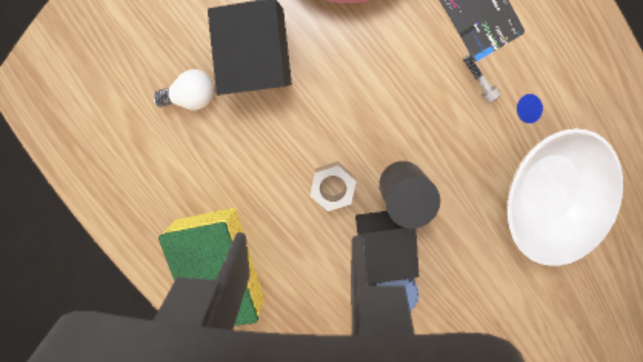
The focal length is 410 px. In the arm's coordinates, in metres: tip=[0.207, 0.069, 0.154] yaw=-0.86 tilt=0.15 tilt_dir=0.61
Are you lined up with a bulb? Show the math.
Bulb: at (186, 91)
Spot straight below the gripper: (315, 166)
Error right in the picture ≈ -0.092 m
Error up in the picture ≈ 0.061 m
Picture right, in the arm's axes = (cos(yaw), sin(yaw)) = (cos(-0.86), sin(-0.86)) = (0.652, -0.758)
Picture up, in the arm's axes = (-sin(yaw), cos(yaw)) = (0.758, 0.652)
Move = error right × picture right + error up × picture up = -0.092 × (0.652, -0.758) + 0.061 × (0.758, 0.652) = (-0.014, 0.110) m
New position = tip + move = (0.207, 0.069) + (-0.014, 0.110) = (0.193, 0.179) m
Distance to move = √((-0.014)² + 0.110²) = 0.111 m
Lined up (within 0.02 m)? 0.111 ≥ 0.02, so no
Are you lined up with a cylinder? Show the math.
Cylinder: at (409, 194)
Spot straight below the gripper: (315, 166)
Error right in the picture ≈ 0.067 m
Error up in the picture ≈ -0.008 m
Picture right, in the arm's axes = (cos(yaw), sin(yaw)) = (cos(-0.86), sin(-0.86)) = (0.652, -0.758)
Picture up, in the arm's axes = (-sin(yaw), cos(yaw)) = (0.758, 0.652)
Move = error right × picture right + error up × picture up = 0.067 × (0.652, -0.758) + (-0.008) × (0.758, 0.652) = (0.038, -0.056) m
New position = tip + move = (0.207, 0.069) + (0.038, -0.056) = (0.245, 0.013) m
Distance to move = √(0.038² + (-0.056)²) = 0.068 m
Lined up (within 0.02 m)? 0.068 ≥ 0.02, so no
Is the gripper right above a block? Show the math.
Block: at (388, 248)
Spot straight below the gripper: (315, 166)
Error right in the picture ≈ 0.056 m
Error up in the picture ≈ -0.052 m
Picture right, in the arm's axes = (cos(yaw), sin(yaw)) = (cos(-0.86), sin(-0.86)) = (0.652, -0.758)
Picture up, in the arm's axes = (-sin(yaw), cos(yaw)) = (0.758, 0.652)
Move = error right × picture right + error up × picture up = 0.056 × (0.652, -0.758) + (-0.052) × (0.758, 0.652) = (-0.003, -0.076) m
New position = tip + move = (0.207, 0.069) + (-0.003, -0.076) = (0.204, -0.007) m
Distance to move = √((-0.003)² + (-0.076)²) = 0.076 m
Lined up (within 0.02 m)? 0.076 ≥ 0.02, so no
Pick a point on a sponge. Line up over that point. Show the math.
Sponge: at (206, 251)
Spot straight below the gripper: (315, 166)
Error right in the picture ≈ -0.081 m
Error up in the picture ≈ -0.059 m
Picture right, in the arm's axes = (cos(yaw), sin(yaw)) = (cos(-0.86), sin(-0.86)) = (0.652, -0.758)
Picture up, in the arm's axes = (-sin(yaw), cos(yaw)) = (0.758, 0.652)
Move = error right × picture right + error up × picture up = -0.081 × (0.652, -0.758) + (-0.059) × (0.758, 0.652) = (-0.098, 0.023) m
New position = tip + move = (0.207, 0.069) + (-0.098, 0.023) = (0.109, 0.092) m
Distance to move = √((-0.098)² + 0.023²) = 0.101 m
Lined up to begin with (within 0.02 m)? 0.101 ≥ 0.02, so no
